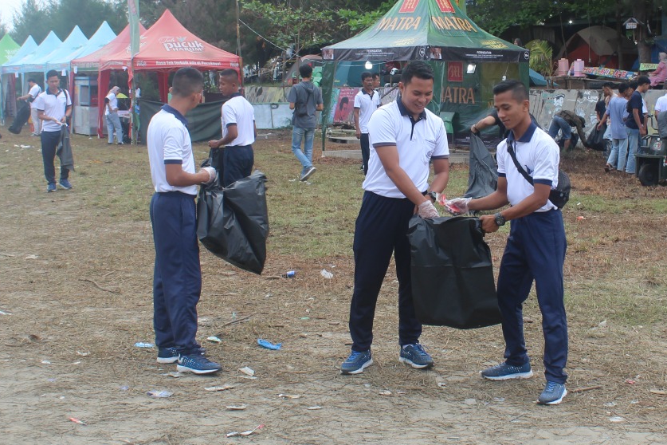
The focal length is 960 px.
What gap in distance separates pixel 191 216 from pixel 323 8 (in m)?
29.0

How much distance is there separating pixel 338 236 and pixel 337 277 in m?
2.00

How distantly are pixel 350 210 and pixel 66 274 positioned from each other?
4438 mm

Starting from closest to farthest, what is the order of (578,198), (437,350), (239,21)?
(437,350)
(578,198)
(239,21)

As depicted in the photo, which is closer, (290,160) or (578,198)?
(578,198)

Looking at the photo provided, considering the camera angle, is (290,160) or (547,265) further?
(290,160)

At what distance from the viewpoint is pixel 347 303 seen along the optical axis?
7637mm

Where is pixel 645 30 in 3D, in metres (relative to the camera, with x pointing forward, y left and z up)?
(25.46, -8.53, 5.24)

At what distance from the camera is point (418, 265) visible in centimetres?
528

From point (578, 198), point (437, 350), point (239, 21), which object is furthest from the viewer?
point (239, 21)

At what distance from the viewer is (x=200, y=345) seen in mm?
6257

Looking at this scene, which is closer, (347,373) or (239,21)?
(347,373)

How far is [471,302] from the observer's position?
17.3ft

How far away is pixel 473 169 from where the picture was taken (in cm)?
1238

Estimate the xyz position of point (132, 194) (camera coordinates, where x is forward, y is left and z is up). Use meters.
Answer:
(14.47, 2.92, 0.41)

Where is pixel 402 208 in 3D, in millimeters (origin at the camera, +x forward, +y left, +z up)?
(5514, -395, 80)

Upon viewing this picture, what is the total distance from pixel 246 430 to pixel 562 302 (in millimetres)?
1755

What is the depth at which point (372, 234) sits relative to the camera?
559cm

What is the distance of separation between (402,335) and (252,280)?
9.41 ft

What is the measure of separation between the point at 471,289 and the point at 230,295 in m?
3.14

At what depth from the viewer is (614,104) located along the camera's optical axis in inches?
650

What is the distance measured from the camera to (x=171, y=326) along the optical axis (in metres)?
6.05

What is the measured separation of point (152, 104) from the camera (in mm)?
24503
